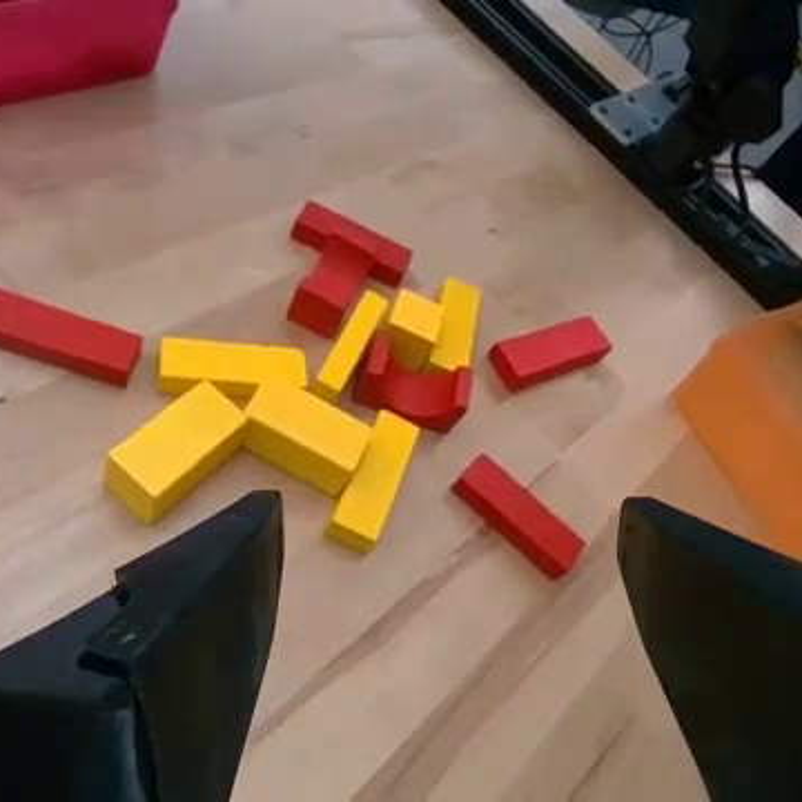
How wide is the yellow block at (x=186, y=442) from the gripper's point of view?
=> Roughly 1.4 in.
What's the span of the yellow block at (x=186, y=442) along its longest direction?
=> Roughly 2.6 in.
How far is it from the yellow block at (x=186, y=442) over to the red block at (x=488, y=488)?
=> Roughly 6.4 in.
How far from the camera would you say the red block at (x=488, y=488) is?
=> Roughly 15.4 in.
